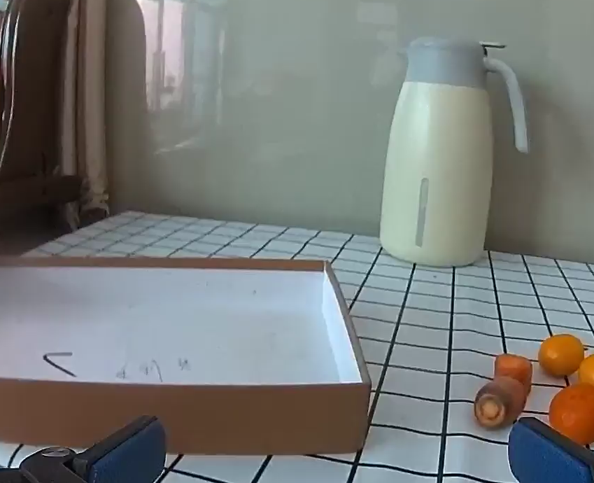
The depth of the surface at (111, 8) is 0.800m.
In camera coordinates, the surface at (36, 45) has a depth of 0.712m.
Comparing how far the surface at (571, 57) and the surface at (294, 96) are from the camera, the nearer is the surface at (571, 57).
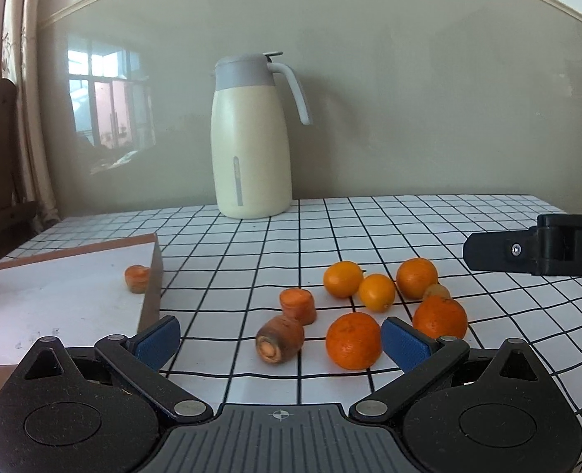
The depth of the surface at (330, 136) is 0.582m.
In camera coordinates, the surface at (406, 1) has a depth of 0.469m.
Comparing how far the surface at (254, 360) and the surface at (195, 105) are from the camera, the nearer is the surface at (254, 360).
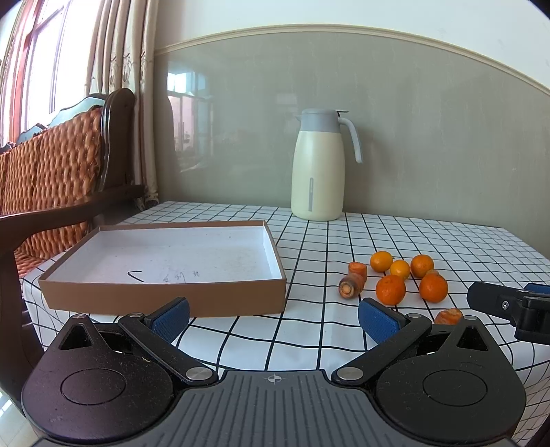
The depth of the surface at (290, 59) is 0.611m.
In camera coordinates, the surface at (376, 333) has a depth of 0.112m.
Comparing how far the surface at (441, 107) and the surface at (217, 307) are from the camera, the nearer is the surface at (217, 307).
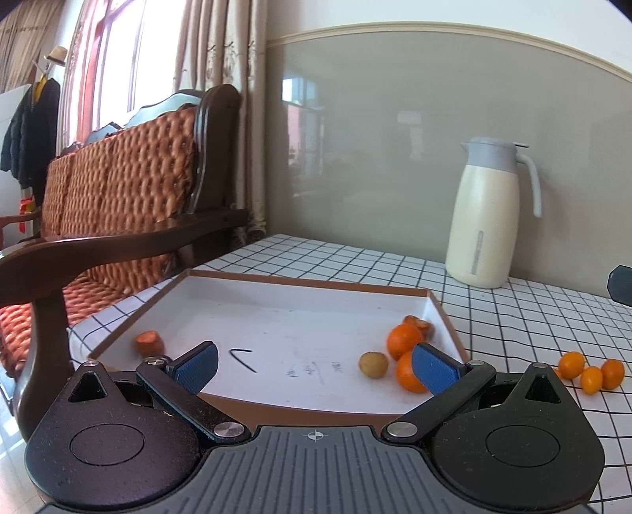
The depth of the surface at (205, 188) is 0.645m.
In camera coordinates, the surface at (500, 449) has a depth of 0.047m.
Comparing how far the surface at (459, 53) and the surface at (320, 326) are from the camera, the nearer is the surface at (320, 326).
